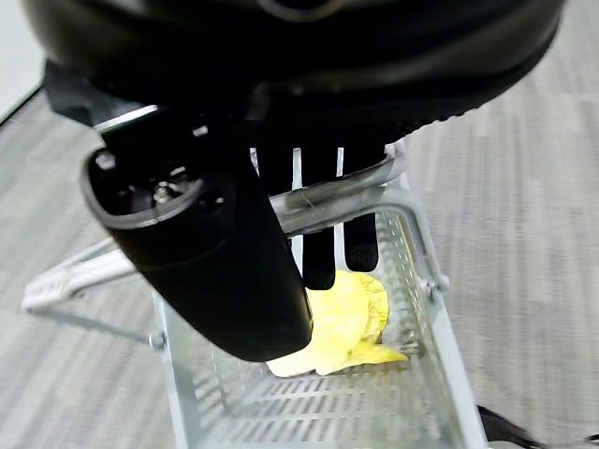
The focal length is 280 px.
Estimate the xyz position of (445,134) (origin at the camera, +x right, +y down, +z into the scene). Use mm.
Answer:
(456, -307, 867)

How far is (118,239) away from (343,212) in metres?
0.067

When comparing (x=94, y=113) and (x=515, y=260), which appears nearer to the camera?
(x=94, y=113)

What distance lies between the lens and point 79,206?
1.259 meters

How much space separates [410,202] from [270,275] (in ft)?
0.217

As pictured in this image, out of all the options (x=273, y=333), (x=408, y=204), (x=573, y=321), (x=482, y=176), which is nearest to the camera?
(x=273, y=333)

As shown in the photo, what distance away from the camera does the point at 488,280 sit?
1.989 ft

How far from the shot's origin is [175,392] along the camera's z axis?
24.8 centimetres

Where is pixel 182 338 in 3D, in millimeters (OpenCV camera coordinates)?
(-112, 101, 271)

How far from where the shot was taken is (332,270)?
0.421ft

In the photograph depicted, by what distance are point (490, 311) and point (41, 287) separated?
693mm

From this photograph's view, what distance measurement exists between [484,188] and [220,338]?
2.747 ft

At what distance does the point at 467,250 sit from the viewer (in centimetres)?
65.5

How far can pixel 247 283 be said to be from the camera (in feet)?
0.226

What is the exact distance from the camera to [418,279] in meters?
0.152

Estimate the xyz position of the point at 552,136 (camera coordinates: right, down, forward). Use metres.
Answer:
(0.687, -0.264, 0.752)

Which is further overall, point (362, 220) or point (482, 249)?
point (482, 249)

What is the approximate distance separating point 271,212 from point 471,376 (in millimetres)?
625

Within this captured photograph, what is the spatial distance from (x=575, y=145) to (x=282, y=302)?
0.994 m

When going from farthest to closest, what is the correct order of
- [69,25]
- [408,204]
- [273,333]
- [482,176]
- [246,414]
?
[482,176], [246,414], [408,204], [273,333], [69,25]

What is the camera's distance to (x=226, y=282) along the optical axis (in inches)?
2.60

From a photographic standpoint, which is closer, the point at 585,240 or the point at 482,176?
the point at 585,240

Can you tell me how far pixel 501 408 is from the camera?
1.601 feet
